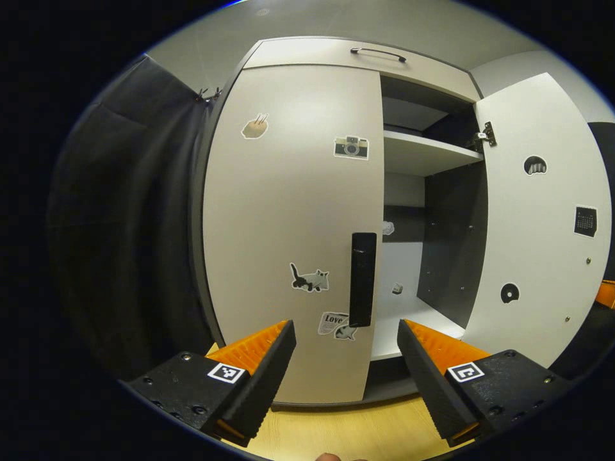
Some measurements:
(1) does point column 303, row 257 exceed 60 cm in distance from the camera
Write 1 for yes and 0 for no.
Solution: 0
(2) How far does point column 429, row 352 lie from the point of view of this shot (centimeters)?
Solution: 7.9 cm
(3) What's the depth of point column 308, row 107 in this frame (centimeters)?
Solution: 24.4 cm
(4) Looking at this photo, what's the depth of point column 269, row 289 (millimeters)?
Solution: 262 mm
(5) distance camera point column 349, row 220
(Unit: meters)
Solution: 0.254 m
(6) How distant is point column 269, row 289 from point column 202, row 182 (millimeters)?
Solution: 186 mm
